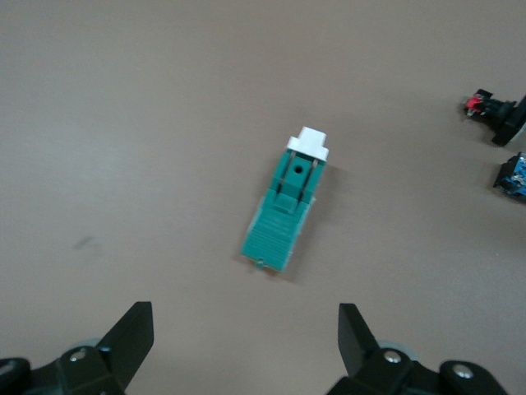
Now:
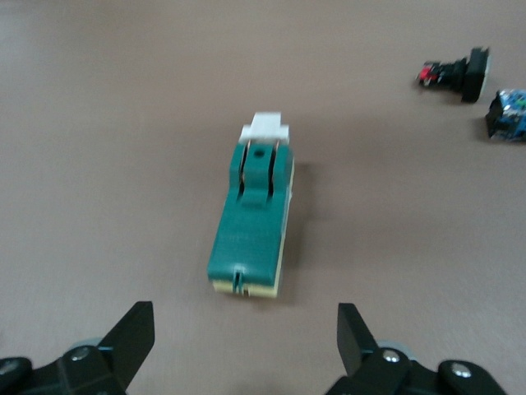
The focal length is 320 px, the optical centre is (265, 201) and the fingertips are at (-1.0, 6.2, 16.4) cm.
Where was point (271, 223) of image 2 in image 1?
[292, 227]
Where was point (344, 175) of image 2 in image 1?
[362, 188]
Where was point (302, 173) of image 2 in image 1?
[329, 175]
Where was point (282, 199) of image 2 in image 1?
[305, 208]
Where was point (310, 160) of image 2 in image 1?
[339, 165]
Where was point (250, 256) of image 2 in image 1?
[270, 249]
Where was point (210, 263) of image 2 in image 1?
[241, 247]
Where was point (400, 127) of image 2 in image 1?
[426, 152]
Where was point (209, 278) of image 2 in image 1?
[239, 254]
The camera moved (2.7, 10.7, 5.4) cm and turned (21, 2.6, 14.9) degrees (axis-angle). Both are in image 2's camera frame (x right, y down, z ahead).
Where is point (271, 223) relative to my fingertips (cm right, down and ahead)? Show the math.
Match in image 1: (292, 227)
Lens distortion: small
Without the rotation = (292, 227) rotated by (-21, -2.6, -14.9) degrees = (302, 346)
Disparity in y = 346 - 223 = 123 px
Pixels from centre = 346 - 201 = 145 px
Depth = (focal length × move down - pixels from centre × move ahead) / disparity = (320 × 10.7 - 145 × 5.4) / 123 = (3424 - 783) / 123 = 2641 / 123 = 21.5 cm
Right of the camera = (x - centre x) × depth / focal length = (271 - 265) × 21.5 / 320 = 0.4 cm
Down from the camera = (y - centre y) × depth / focal length = (223 - 201) × 21.5 / 320 = 1.5 cm
From the fingertips = (right, down, depth) - fingertips = (0.4, 1.5, 21.5) - (-1.0, 6.2, 16.4) = (1.4, -4.7, 5.1) cm
Is that point where the fingertips would close? no
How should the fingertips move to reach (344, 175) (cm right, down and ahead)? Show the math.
Match in image 1: (362, 188)
Lens distortion: small
Without the rotation = (362, 188) rotated by (-21, -2.6, -14.9) degrees = (359, 283)
Disparity in y = 283 - 175 = 108 px
Pixels from centre = 283 - 201 = 82 px
Depth = (focal length × move down - pixels from centre × move ahead) / disparity = (320 × 10.7 - 82 × 5.4) / 108 = (3424 - 442.8) / 108 = 2981.2 / 108 = 27.6 cm
Right of the camera = (x - centre x) × depth / focal length = (344 - 265) × 27.6 / 320 = 6.8 cm
Down from the camera = (y - centre y) × depth / focal length = (175 - 201) × 27.6 / 320 = -2.2 cm
From the fingertips = (right, down, depth) - fingertips = (6.8, -2.2, 27.6) - (-1.0, 6.2, 16.4) = (7.8, -8.4, 11.2) cm
Is that point where the fingertips would close? no
